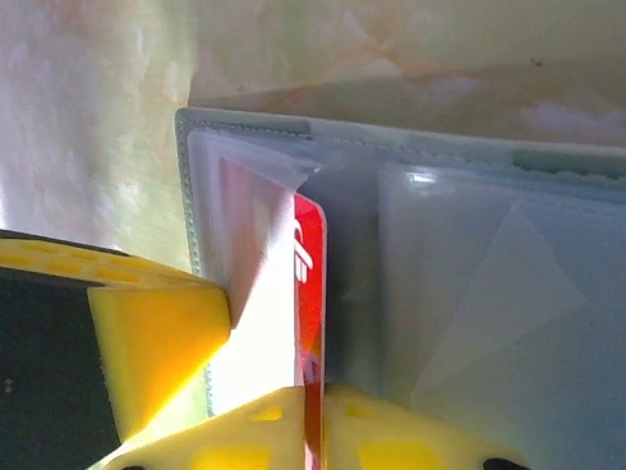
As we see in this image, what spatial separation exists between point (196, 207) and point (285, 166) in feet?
0.149

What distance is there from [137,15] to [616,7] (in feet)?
0.414

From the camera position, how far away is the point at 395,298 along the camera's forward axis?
0.326ft

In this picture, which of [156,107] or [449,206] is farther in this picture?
[156,107]

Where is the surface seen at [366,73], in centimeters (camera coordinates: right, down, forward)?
(1.0, -3.1, 9.5)

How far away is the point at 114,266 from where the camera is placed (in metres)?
0.128

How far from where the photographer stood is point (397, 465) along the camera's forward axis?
0.238 feet

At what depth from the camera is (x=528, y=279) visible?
3.13 inches

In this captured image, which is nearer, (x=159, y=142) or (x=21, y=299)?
(x=21, y=299)

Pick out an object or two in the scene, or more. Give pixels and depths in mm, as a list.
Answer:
- red card (311,272): 94 mm

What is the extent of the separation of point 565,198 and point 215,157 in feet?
0.288

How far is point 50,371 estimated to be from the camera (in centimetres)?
10.1

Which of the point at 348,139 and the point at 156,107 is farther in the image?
the point at 156,107

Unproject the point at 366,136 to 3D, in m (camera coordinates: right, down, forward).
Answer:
(0.010, -0.020, 0.098)

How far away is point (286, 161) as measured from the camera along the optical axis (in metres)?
0.111

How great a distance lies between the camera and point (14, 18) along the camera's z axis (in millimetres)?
210

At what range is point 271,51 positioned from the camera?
0.110 metres

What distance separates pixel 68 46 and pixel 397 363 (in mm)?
164
